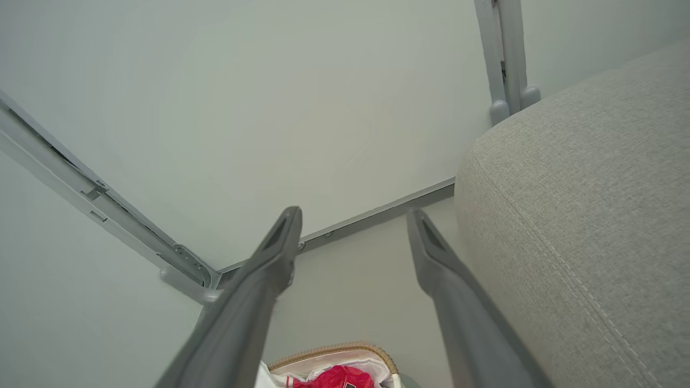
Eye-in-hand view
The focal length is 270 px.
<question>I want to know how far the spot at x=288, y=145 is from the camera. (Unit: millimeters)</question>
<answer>Approximately 638 millimeters.</answer>
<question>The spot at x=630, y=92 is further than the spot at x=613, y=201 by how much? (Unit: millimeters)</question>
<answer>The spot at x=630, y=92 is farther by 61 millimeters.</answer>
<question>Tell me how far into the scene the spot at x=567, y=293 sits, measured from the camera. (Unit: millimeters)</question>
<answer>It's roughly 195 millimeters from the lens.</answer>
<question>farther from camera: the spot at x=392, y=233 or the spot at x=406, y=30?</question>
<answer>The spot at x=392, y=233 is the more distant one.</answer>
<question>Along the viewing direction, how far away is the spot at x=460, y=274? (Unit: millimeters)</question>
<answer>It's roughly 76 millimeters from the lens.</answer>
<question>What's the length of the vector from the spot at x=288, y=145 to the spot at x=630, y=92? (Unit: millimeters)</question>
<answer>About 578 millimeters apart.</answer>
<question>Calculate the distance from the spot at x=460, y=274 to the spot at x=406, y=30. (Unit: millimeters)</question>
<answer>560 millimeters or so.</answer>
